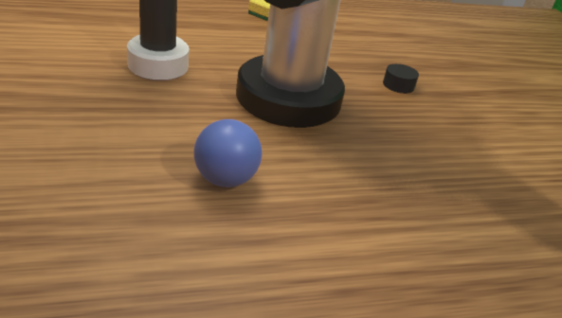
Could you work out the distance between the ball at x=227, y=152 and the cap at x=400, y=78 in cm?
34.7 cm
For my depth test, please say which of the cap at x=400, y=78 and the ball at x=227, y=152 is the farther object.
the cap
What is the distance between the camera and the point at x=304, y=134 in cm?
63.2 cm
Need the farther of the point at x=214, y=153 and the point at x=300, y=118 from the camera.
the point at x=300, y=118
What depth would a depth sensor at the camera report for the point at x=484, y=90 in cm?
80.0 cm
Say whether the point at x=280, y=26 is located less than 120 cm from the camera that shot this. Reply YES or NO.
YES
